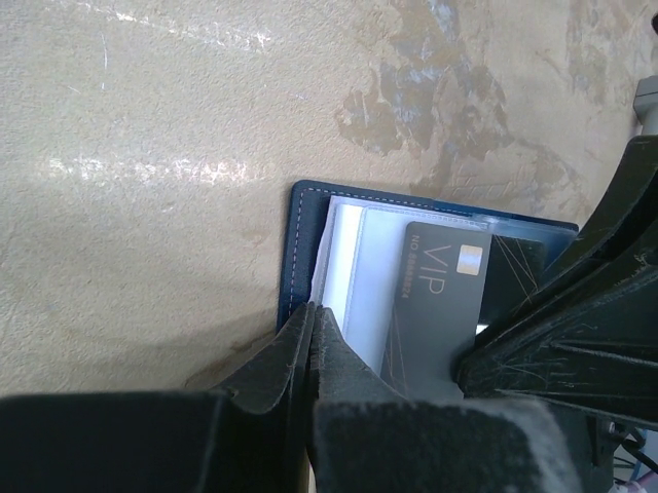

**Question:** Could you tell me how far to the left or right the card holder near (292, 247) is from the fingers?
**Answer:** Estimate: 0.7 centimetres left.

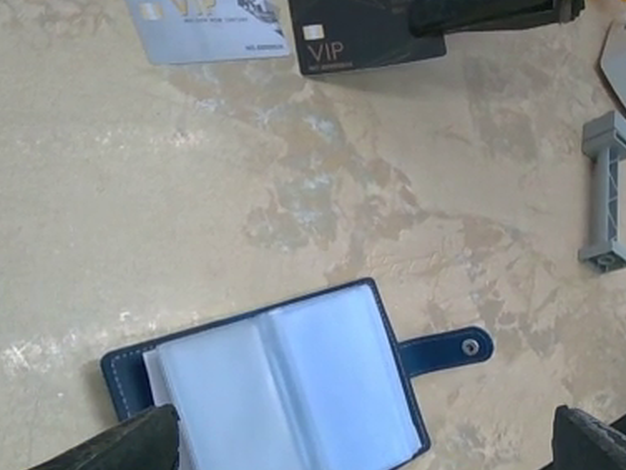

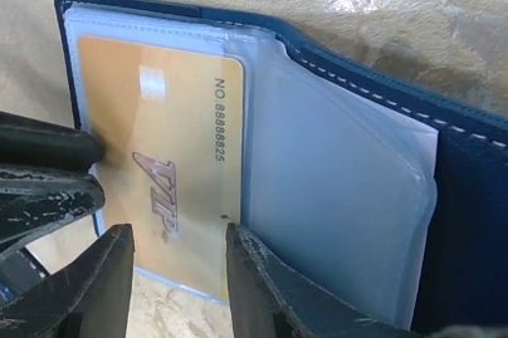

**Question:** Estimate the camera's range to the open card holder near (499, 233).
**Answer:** I'd say 9.9 centimetres.

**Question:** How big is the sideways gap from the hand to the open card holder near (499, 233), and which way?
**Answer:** Just about 6.6 centimetres right.

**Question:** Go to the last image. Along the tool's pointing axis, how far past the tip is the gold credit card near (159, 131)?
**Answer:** Around 2.3 centimetres to go.

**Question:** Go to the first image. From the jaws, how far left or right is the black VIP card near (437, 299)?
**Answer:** 4.7 centimetres right.

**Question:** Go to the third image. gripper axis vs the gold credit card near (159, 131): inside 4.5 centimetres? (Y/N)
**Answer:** Y

